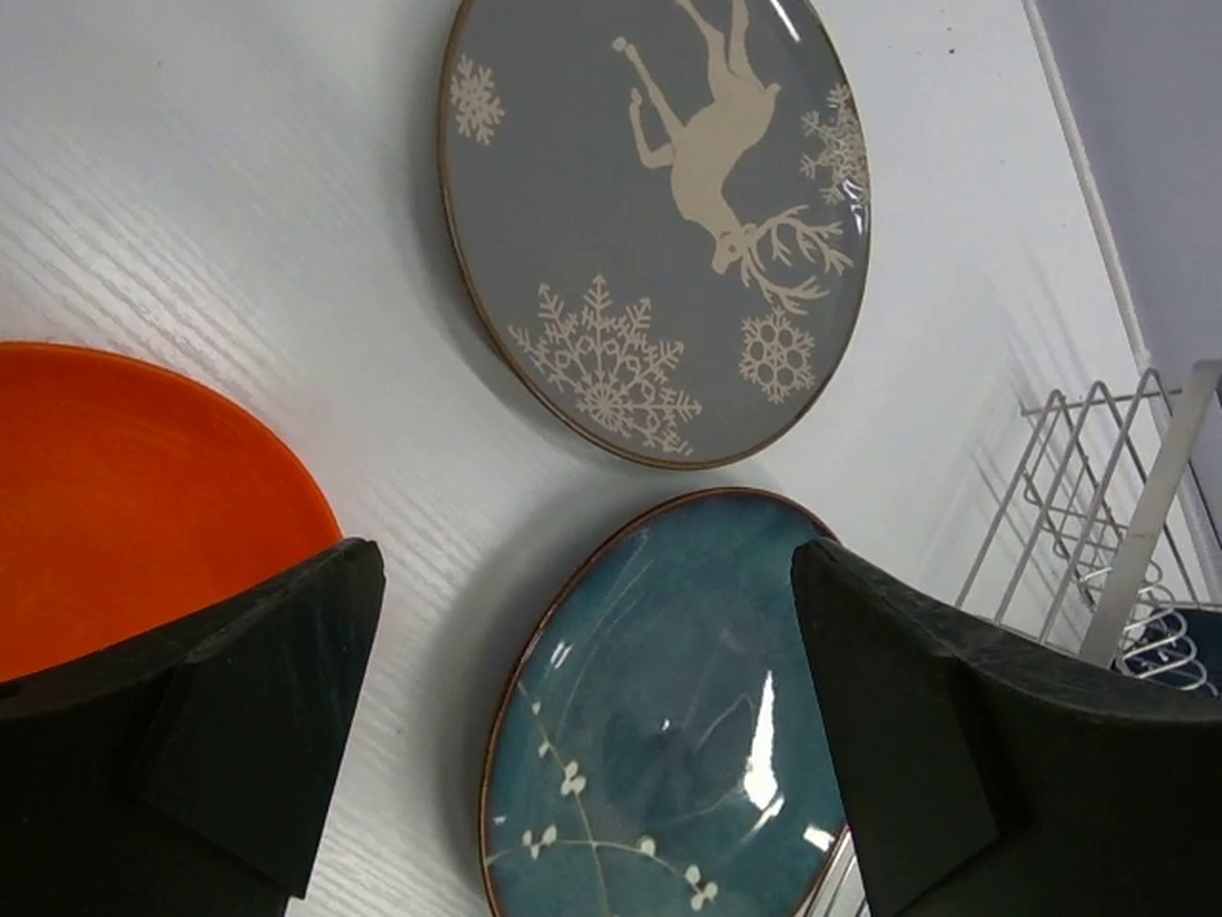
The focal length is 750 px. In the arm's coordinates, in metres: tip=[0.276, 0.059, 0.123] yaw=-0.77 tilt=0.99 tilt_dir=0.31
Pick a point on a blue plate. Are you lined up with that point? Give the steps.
Blue plate: pixel (659, 782)
Spot straight below the gripper: (387, 503)
Gap right in the picture: about 0.112 m
Gap up in the picture: about -0.125 m
Picture right, in the arm's axes = (cos(yaw), sin(yaw)) = (cos(-0.77), sin(-0.77)) = (0.718, -0.696)
Picture up, in the arm's axes = (-sin(yaw), cos(yaw)) = (0.696, 0.718)
Move = gap right * picture right + gap up * picture up = 0.112 * (0.718, -0.696) + (-0.125) * (0.696, 0.718) = (-0.007, -0.168) m
New position = tip + move = (0.276, 0.059) + (-0.007, -0.168) = (0.269, -0.109) m
Length of the move = sqrt((-0.007)^2 + (-0.168)^2) = 0.168 m
Lined up (within 0.02 m)? 0.168 >= 0.02, so no
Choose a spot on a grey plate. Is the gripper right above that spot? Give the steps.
Grey plate: pixel (655, 180)
Spot straight below the gripper: (387, 503)
Gap right in the picture: about 0.104 m
Gap up in the picture: about 0.120 m
Picture right, in the arm's axes = (cos(yaw), sin(yaw)) = (cos(-0.77), sin(-0.77)) = (0.718, -0.696)
Picture up, in the arm's axes = (-sin(yaw), cos(yaw)) = (0.696, 0.718)
Move = gap right * picture right + gap up * picture up = 0.104 * (0.718, -0.696) + 0.120 * (0.696, 0.718) = (0.158, 0.014) m
New position = tip + move = (0.276, 0.059) + (0.158, 0.014) = (0.434, 0.073) m
Length of the move = sqrt(0.158^2 + 0.014^2) = 0.159 m
Lined up (within 0.02 m)? 0.159 >= 0.02, so no
